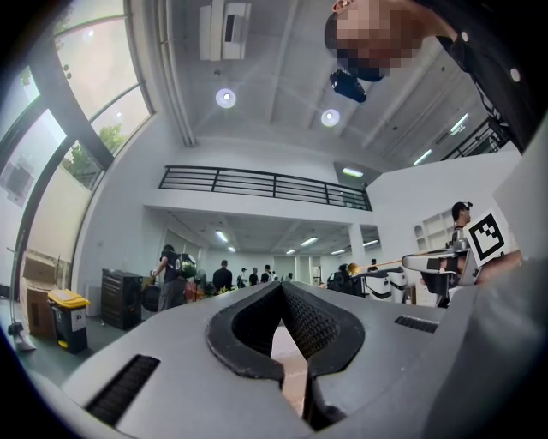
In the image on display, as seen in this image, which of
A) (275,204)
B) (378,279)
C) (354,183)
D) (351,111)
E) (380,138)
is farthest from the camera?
(354,183)

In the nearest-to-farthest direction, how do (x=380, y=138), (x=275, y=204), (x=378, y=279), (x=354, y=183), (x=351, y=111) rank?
(x=378, y=279), (x=275, y=204), (x=351, y=111), (x=380, y=138), (x=354, y=183)

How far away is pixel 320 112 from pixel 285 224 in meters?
4.20

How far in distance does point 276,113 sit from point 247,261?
265.81 inches

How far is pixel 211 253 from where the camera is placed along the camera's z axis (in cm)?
627.2

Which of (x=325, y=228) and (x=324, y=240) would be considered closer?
(x=325, y=228)

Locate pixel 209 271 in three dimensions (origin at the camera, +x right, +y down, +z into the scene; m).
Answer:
(-3.600, 2.775, 5.977)

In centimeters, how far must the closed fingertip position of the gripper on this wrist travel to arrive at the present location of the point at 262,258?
702.7

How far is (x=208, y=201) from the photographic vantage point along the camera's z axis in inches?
102.99

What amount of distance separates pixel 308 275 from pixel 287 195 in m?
5.43

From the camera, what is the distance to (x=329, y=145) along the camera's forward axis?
4435 mm

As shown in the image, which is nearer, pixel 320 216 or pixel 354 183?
pixel 320 216

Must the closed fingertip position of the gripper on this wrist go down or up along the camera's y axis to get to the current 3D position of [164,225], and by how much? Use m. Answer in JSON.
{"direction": "down", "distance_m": 0.186}

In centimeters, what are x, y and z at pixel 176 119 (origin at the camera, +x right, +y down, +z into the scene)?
(-281.1, -271.3, 250.2)

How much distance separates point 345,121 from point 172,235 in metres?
7.50

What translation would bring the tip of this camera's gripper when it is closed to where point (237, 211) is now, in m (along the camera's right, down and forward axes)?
(-0.877, -0.192, 2.549)

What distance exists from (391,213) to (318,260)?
5.31m

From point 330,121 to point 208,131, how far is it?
3798mm

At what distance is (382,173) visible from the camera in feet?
15.47

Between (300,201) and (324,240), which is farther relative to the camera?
(324,240)

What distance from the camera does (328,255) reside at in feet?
24.50

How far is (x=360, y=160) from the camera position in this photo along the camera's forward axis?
4528mm

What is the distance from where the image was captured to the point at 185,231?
4.33 metres

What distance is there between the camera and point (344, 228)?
417.9 centimetres

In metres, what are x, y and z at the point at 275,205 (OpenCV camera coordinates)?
(-0.079, -0.282, 2.891)

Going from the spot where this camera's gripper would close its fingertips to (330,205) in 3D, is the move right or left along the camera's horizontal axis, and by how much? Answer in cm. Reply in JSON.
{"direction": "right", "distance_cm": 132.4}

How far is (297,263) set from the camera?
23.129 ft
